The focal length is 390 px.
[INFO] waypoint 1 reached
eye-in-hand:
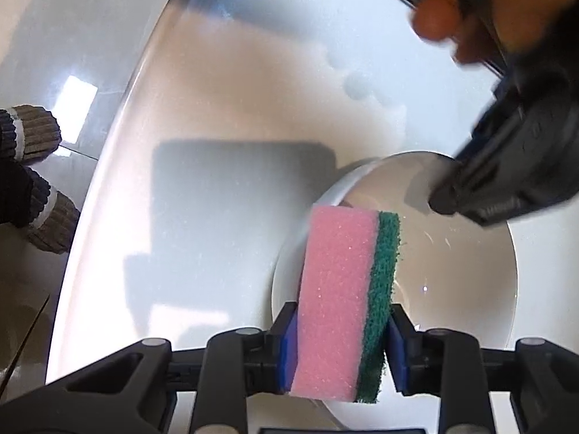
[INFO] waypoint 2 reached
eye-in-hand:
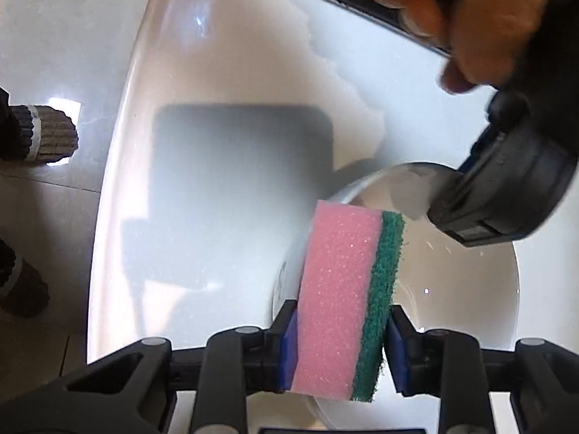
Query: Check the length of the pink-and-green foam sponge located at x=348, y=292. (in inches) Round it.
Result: Looks like 3 inches.
